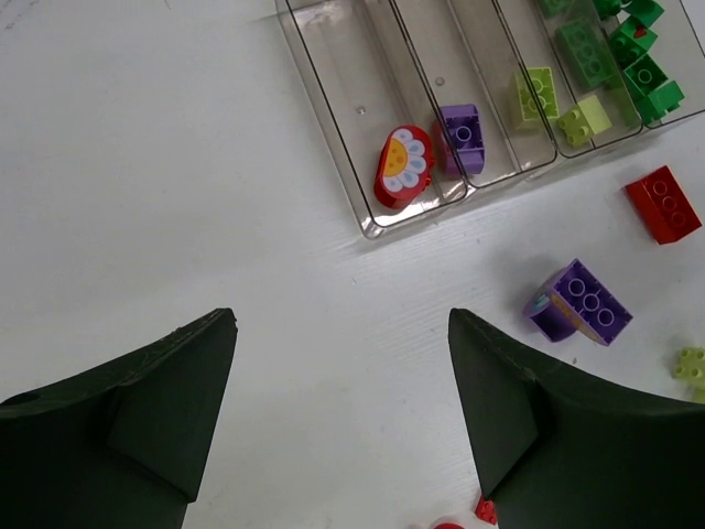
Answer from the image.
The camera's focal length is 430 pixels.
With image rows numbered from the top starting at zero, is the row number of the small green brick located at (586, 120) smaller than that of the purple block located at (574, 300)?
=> yes
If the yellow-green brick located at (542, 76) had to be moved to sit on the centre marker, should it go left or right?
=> left
